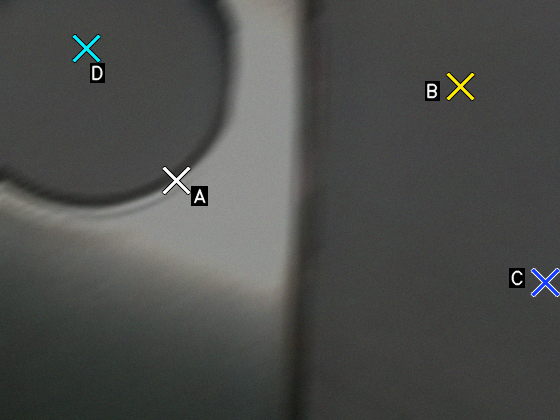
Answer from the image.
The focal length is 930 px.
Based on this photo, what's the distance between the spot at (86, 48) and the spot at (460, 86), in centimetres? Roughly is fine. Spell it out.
seven centimetres

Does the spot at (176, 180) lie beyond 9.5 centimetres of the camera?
yes

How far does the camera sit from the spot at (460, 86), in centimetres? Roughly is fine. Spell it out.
seventeen centimetres

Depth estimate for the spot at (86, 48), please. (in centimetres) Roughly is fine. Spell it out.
seventeen centimetres

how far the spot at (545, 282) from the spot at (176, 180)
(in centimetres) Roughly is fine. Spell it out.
seven centimetres

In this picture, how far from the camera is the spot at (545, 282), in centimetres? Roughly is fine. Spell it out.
sixteen centimetres

